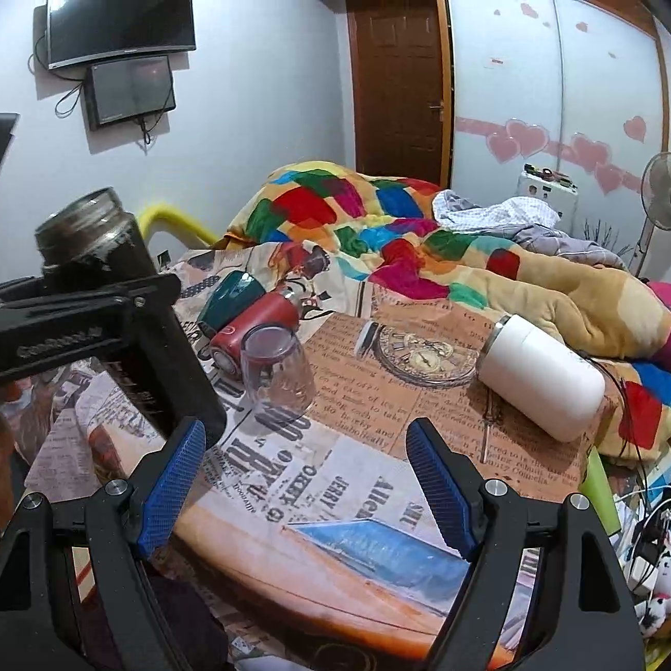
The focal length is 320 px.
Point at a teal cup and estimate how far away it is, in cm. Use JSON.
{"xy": [230, 297], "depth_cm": 40.4}
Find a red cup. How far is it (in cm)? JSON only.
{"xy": [256, 331], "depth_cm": 30.4}
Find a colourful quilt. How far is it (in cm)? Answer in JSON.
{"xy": [390, 227], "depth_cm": 83.8}
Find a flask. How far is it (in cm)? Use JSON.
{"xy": [106, 253], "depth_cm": 13.4}
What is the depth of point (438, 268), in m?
0.68
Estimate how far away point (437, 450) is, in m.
0.10
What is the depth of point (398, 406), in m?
0.32
